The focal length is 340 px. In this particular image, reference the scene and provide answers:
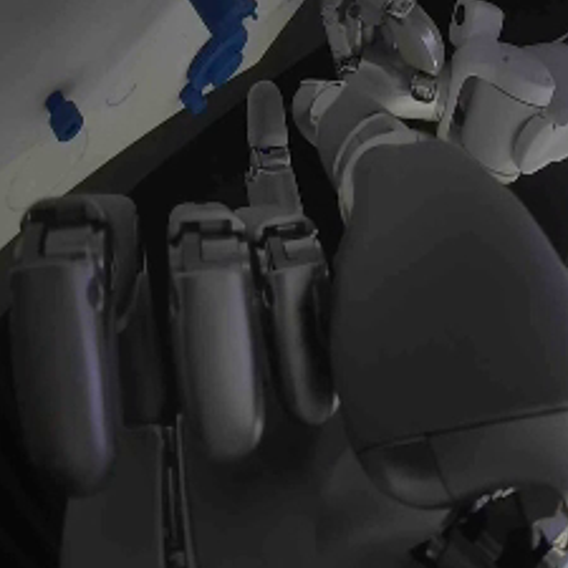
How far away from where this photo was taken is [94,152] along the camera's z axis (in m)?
0.23

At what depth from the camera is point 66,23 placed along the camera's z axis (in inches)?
3.67

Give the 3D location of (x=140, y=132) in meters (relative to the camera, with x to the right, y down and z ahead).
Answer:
(-0.132, -0.100, 0.277)

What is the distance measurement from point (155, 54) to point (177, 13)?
0.097ft

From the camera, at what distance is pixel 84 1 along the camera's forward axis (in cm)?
9.2

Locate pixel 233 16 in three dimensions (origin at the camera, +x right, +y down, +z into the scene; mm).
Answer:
(-22, -77, 108)

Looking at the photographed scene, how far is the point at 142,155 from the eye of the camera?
13.73 inches

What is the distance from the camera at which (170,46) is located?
0.19 metres

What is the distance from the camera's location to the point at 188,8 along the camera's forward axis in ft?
0.54

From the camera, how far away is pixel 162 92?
0.804 ft

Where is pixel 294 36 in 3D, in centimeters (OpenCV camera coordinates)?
(0.7, -28.3, 43.2)

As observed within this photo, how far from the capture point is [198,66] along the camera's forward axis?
243mm

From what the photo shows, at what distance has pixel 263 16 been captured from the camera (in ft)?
0.91

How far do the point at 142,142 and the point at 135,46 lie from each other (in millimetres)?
181
